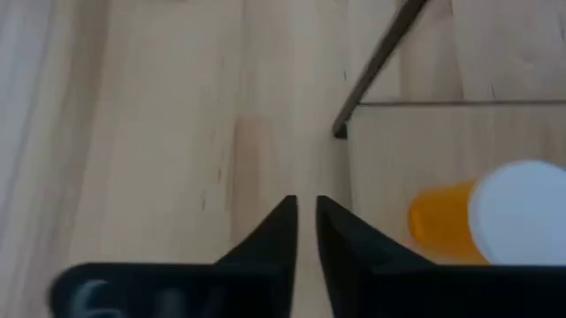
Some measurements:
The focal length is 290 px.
In this image, the depth of the spot at 462,24 is roughly 25 cm.
As the crow flies, the spot at 504,71 to the spot at 264,17 is 21 cm.
The estimated depth of the spot at 264,17 from the camera is 25 cm.
The distance between the lens and the spot at 507,62 is 25 cm.
The estimated depth of the spot at 504,71 from the camera is 24 cm.
The camera is separated from the spot at 547,196 by 10 cm.
From the camera's viewpoint, the closer of the spot at 274,79 and the spot at 531,186 is the spot at 531,186.
The estimated distance from the spot at 531,186 to the spot at 507,62 is 20 cm.
